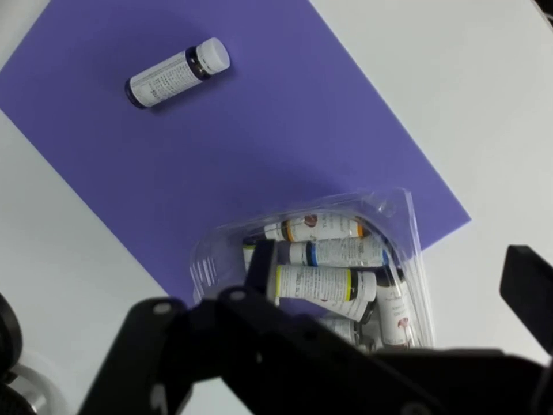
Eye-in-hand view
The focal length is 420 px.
<question>How far off is the point at (57,225) from the single white-capped vial at (170,77)?</question>
<answer>20.4cm.</answer>
<question>Is the single white-capped vial at (170,77) less than 20cm away from where the picture was taken?</question>
<answer>No.</answer>
<question>Relative to the camera, is the point at (484,48) nearer than the point at (56,101)?</question>
<answer>Yes.</answer>
<question>Is the point at (57,225) farther from the camera than the point at (457,116), or is it the other way around?</question>
<answer>The point at (57,225).</answer>
